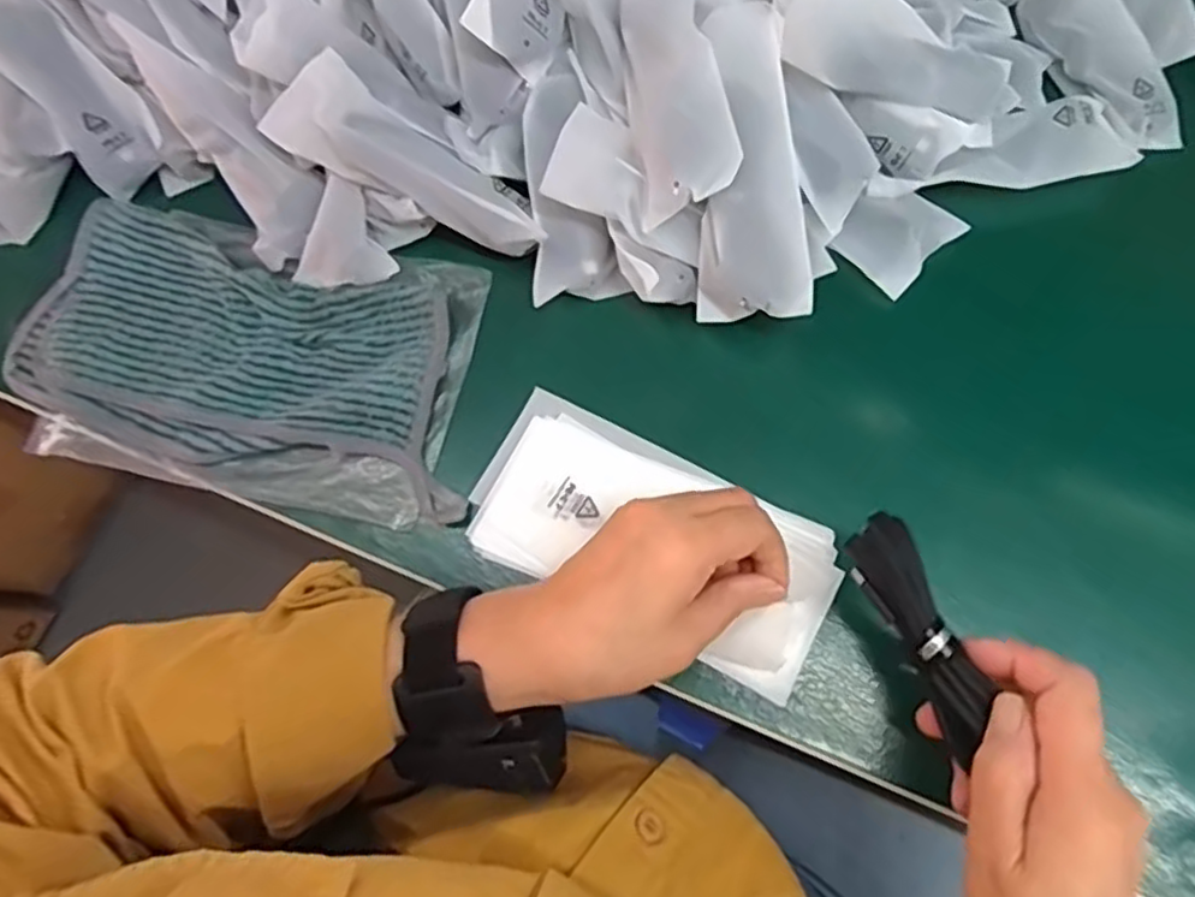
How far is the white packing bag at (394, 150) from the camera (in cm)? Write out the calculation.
Opposite edges: (297, 75), (522, 256)
Real size ≈ 15.3 cm
Apparent size = √((522 − 297)² + (256 − 75)²) = 289 px
Focal length ≈ 780 px
Depth = focal length × real size ÷ apparent size = 780 × 15.3 ÷ 289 = 41.3 cm
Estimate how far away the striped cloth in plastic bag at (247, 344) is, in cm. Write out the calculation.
Opposite edges: (18, 325), (455, 408)
Real size ≈ 23.8 cm
Apparent size = √((455 − 18)² + (408 − 325)²) = 445 px
Depth = focal length × real size ÷ apparent size = 780 × 23.8 ÷ 445 = 41.7 cm
